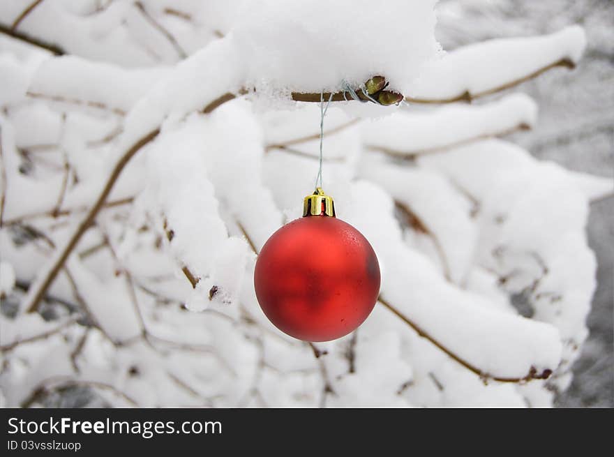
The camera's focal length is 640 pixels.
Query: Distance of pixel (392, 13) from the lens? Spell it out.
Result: twenty-nine centimetres
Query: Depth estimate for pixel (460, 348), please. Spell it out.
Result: forty centimetres
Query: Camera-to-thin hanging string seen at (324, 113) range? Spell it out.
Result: thirty centimetres
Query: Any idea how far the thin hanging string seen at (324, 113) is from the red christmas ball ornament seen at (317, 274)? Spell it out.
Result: eight centimetres
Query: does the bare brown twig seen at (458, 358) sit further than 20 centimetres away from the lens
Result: yep
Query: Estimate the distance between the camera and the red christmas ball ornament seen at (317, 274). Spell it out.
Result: twenty-nine centimetres
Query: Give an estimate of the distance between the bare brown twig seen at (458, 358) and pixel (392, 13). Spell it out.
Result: twenty-one centimetres
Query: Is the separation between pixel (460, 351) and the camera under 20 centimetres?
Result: nope
